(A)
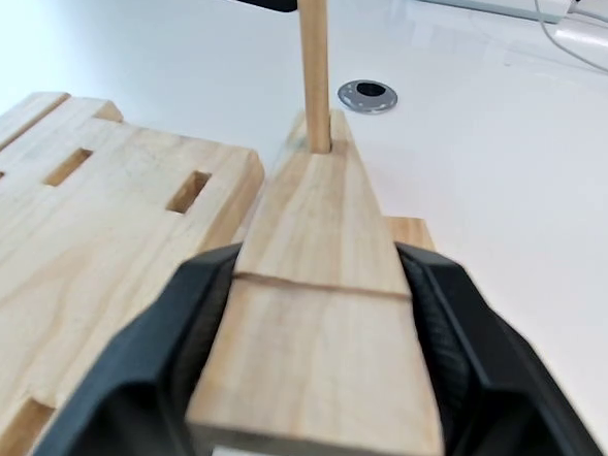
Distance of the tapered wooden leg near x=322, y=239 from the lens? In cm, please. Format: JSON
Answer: {"value_cm": 8.7}
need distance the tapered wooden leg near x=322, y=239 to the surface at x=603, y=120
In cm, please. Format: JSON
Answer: {"value_cm": 35.6}
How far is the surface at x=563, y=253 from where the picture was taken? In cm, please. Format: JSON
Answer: {"value_cm": 19.2}
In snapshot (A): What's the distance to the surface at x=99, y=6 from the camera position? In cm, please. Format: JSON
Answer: {"value_cm": 46.0}
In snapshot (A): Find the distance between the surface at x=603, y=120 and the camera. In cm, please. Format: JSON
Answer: {"value_cm": 28.8}
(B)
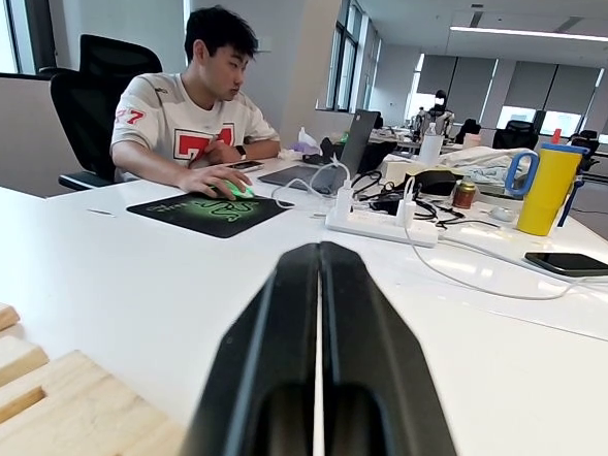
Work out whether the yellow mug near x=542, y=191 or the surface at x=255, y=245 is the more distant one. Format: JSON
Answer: {"value": "yellow mug near x=542, y=191"}
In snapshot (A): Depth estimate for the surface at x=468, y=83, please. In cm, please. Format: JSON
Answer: {"value_cm": 32.9}
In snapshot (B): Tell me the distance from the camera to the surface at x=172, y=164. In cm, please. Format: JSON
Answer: {"value_cm": 85.1}
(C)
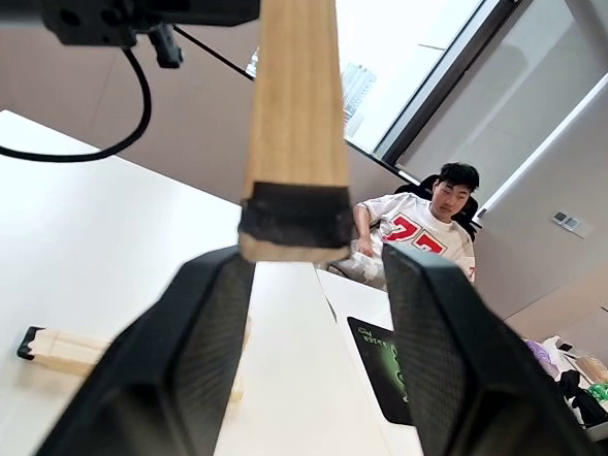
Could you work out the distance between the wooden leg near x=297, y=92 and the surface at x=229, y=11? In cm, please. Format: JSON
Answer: {"value_cm": 7.6}
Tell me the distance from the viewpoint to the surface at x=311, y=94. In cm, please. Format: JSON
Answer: {"value_cm": 8.6}
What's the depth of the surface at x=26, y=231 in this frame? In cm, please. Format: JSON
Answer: {"value_cm": 43.1}
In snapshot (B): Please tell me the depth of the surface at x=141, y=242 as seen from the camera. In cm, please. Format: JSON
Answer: {"value_cm": 49.6}
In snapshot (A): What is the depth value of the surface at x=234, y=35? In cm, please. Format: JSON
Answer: {"value_cm": 40.2}
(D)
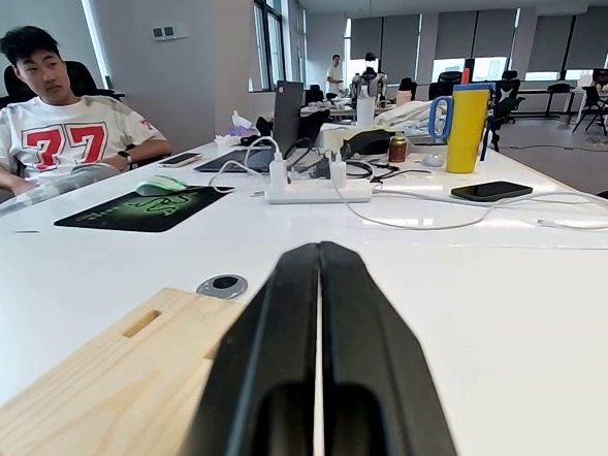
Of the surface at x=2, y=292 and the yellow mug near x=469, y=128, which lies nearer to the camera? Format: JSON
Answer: {"value": "surface at x=2, y=292"}
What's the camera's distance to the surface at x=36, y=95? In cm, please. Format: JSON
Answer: {"value_cm": 139.1}
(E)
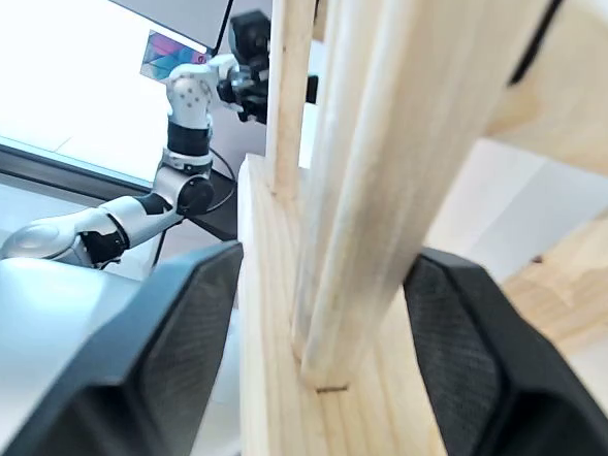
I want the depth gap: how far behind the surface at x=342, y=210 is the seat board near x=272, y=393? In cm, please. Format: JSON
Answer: {"value_cm": 3.2}
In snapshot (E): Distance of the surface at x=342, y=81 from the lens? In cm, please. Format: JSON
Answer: {"value_cm": 6.2}
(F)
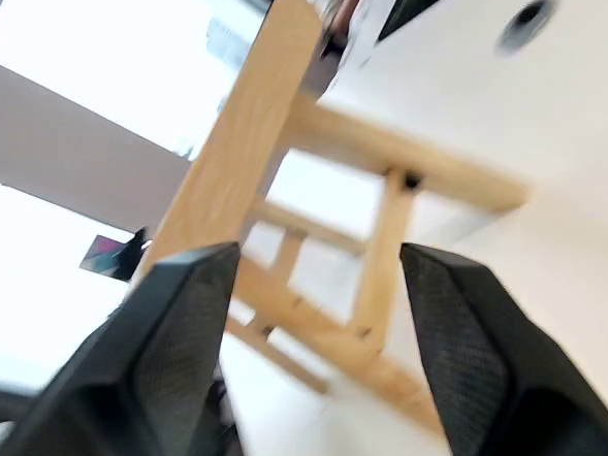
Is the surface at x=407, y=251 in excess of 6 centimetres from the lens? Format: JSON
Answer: {"value": true}
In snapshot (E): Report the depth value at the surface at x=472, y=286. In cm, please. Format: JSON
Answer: {"value_cm": 6.6}
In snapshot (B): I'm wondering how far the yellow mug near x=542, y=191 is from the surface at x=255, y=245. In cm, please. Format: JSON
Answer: {"value_cm": 63.9}
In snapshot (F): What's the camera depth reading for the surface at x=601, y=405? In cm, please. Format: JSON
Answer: {"value_cm": 4.6}
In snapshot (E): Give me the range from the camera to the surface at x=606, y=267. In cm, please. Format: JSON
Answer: {"value_cm": 13.5}
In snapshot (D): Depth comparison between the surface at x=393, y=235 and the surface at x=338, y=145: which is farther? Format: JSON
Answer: {"value": "surface at x=338, y=145"}
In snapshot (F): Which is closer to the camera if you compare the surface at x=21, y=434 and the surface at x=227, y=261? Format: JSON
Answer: {"value": "surface at x=21, y=434"}
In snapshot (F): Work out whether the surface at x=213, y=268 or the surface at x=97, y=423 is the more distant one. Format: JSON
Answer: {"value": "surface at x=213, y=268"}
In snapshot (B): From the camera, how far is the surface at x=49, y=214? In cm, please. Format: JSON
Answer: {"value_cm": 55.6}
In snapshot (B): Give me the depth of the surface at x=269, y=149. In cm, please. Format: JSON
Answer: {"value_cm": 139.0}
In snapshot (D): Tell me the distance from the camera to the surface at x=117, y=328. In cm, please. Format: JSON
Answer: {"value_cm": 26.7}
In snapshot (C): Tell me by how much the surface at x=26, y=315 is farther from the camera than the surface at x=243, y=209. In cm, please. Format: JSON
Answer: {"value_cm": 27.1}
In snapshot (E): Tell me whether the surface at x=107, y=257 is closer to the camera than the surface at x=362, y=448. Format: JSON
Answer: {"value": false}
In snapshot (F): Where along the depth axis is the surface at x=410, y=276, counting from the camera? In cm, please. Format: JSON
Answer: {"value_cm": 9.5}
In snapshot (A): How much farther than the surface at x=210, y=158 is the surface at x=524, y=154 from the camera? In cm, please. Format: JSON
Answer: {"value_cm": 4.9}
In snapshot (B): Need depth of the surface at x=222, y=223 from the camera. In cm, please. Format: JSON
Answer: {"value_cm": 60.8}
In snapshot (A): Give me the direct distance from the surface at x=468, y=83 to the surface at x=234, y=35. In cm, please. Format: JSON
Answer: {"value_cm": 28.1}
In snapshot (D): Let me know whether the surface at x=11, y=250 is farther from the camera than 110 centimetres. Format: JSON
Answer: {"value": false}
